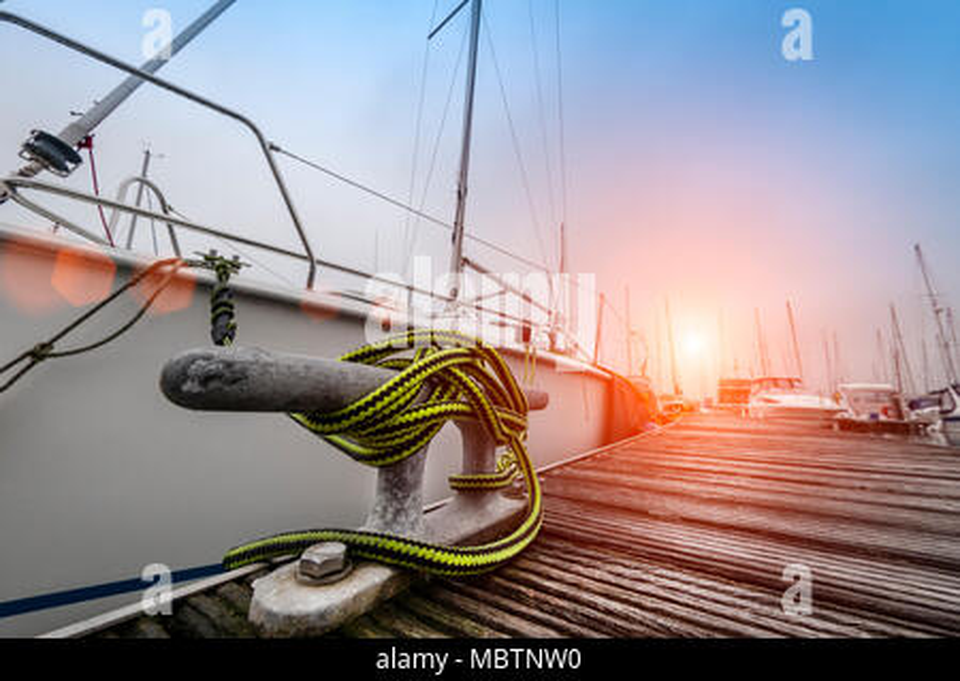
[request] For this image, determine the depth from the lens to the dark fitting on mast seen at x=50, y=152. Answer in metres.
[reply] 1.264 metres
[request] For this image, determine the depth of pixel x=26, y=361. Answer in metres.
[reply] 0.824 metres
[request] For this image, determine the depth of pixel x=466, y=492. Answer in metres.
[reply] 0.926 metres
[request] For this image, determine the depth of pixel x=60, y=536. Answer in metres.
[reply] 0.833 metres
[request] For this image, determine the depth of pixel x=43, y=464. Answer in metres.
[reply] 0.824 metres
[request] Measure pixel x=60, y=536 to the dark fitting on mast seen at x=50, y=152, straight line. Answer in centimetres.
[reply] 107.2 centimetres
